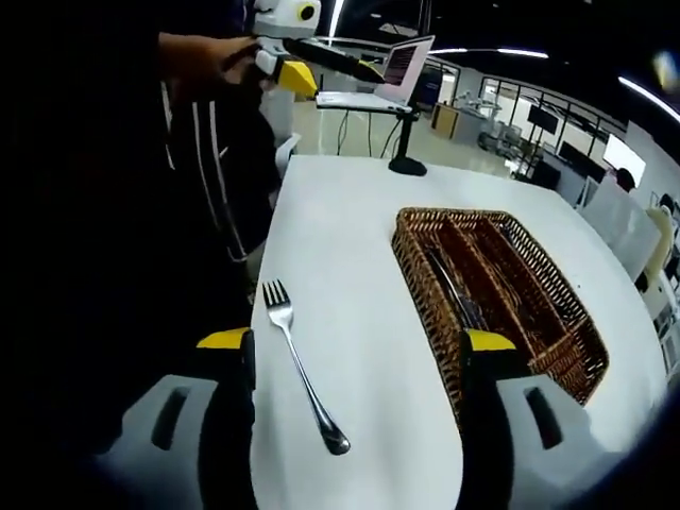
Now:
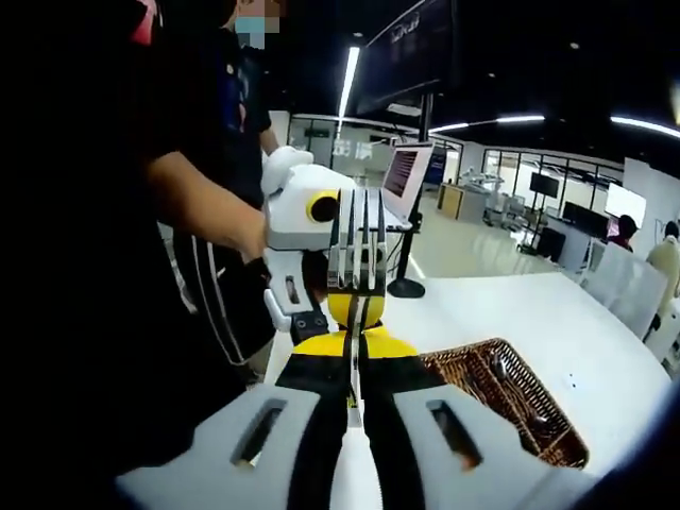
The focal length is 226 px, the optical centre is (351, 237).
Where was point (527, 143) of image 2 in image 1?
[528, 79]
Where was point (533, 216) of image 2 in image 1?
[529, 148]
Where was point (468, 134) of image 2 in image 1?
[466, 60]
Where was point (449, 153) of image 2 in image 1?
[446, 77]
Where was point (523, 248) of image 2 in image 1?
[517, 175]
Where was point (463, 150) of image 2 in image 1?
[460, 75]
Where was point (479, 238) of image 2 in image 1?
[474, 159]
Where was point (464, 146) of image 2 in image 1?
[462, 71]
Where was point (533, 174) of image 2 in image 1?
[532, 107]
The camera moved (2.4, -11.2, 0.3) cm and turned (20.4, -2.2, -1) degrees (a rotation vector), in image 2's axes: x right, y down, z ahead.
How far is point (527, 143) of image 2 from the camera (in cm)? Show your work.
Match in image 1: (528, 79)
Lens distortion: too large to triangulate
Estimated depth ~ 412.3 cm
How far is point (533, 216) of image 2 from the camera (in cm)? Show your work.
Match in image 1: (529, 148)
Lens distortion: too large to triangulate
Estimated depth ~ 392.3 cm
